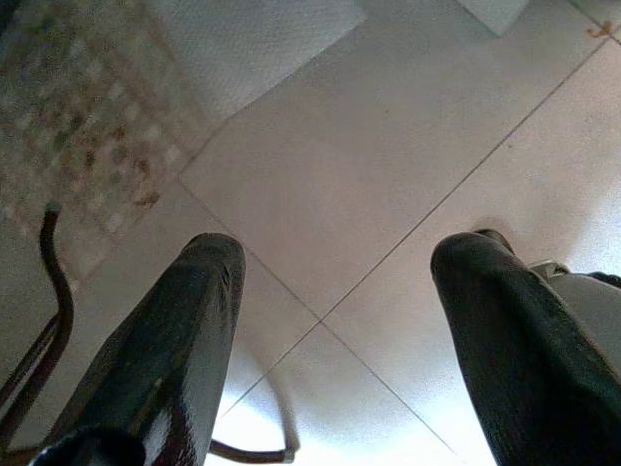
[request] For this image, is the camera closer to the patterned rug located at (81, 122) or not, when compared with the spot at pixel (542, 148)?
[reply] No
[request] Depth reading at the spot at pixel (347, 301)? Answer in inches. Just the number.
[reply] 25.6
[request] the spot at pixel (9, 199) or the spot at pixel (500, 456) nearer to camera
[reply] spot at pixel (500, 456)
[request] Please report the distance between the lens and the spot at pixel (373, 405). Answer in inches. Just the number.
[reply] 26.0
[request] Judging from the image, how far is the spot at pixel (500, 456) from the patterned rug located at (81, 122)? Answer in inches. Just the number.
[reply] 31.9
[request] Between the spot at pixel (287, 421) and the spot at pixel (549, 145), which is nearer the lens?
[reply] spot at pixel (549, 145)
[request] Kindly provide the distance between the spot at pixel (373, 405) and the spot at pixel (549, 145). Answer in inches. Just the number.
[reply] 18.8
